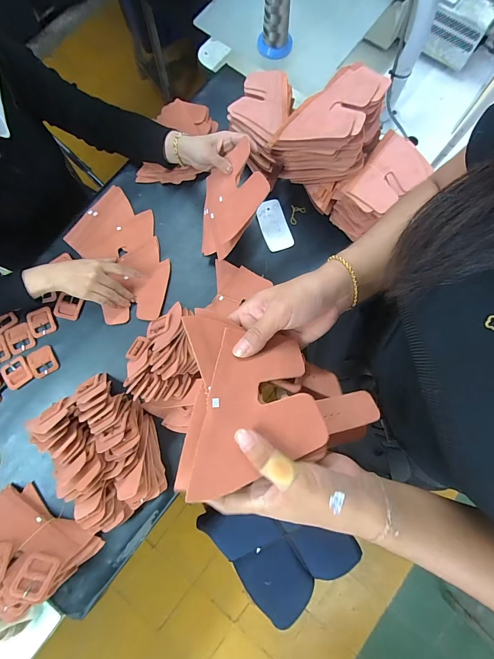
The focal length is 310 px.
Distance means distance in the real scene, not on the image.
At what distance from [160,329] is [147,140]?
1.271ft

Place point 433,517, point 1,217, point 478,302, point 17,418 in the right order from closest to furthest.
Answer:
point 478,302, point 433,517, point 17,418, point 1,217

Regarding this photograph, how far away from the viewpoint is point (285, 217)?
628 mm

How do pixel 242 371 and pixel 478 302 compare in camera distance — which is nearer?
pixel 478 302

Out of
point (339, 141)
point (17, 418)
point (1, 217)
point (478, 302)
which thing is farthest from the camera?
point (1, 217)

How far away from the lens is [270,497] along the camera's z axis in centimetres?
24.9

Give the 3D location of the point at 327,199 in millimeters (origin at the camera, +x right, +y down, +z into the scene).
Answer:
(147, -238, 568)

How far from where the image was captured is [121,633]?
110.7 centimetres

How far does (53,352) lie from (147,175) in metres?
0.394

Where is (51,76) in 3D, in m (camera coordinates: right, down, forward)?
(-0.350, -0.452, 0.555)

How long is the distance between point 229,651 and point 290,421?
1380mm

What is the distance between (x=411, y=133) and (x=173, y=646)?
68.58 inches

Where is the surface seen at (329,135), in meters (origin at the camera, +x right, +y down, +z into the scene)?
(0.125, -0.295, 0.474)

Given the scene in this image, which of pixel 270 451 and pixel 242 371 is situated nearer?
pixel 270 451

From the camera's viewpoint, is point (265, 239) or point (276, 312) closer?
point (276, 312)

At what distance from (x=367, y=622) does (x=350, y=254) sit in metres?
1.427

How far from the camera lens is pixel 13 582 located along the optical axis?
44.0 centimetres

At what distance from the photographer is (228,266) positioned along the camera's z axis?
59.7cm

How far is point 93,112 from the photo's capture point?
60.5 cm

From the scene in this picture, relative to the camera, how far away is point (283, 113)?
22.80 inches

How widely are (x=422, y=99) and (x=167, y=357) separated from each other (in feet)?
2.683

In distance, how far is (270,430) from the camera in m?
0.255

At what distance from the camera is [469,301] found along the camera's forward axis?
8.37 inches
